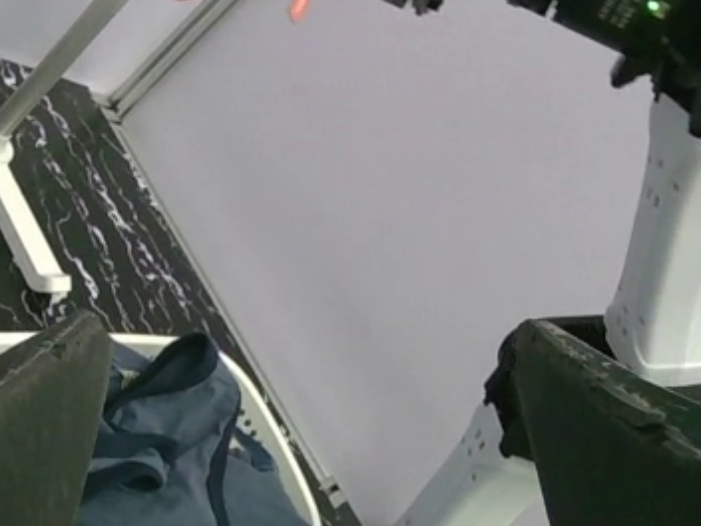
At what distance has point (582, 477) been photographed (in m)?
0.117

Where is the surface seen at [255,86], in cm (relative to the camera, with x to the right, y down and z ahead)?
(-13.5, -25.2, 109.4)

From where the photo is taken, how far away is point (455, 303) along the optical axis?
0.973m

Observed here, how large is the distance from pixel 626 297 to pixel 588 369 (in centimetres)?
39.7

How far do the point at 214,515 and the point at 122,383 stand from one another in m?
0.121

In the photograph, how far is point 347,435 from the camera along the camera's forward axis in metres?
1.030

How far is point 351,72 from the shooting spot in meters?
1.032

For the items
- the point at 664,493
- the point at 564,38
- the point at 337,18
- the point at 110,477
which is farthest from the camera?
the point at 337,18

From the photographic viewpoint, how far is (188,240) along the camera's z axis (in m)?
1.134

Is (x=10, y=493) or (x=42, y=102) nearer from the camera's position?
(x=10, y=493)

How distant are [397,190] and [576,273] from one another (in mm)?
247

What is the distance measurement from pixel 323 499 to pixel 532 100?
0.535 meters

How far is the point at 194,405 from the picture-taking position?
612 mm

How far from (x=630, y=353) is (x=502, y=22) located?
0.581 m

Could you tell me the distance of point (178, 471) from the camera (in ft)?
1.917

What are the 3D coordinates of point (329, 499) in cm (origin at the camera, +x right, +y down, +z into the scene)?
(-2.6, 28.6, 95.4)

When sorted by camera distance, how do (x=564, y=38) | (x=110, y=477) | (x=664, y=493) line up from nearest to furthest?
(x=664, y=493) → (x=110, y=477) → (x=564, y=38)

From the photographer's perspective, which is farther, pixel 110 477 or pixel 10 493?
pixel 110 477

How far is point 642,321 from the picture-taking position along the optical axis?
47.4 centimetres

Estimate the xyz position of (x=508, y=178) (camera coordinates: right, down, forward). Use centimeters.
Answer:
(19.1, -10.3, 94.6)

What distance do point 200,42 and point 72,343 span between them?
1078 millimetres

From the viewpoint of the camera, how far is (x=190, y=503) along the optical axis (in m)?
0.567
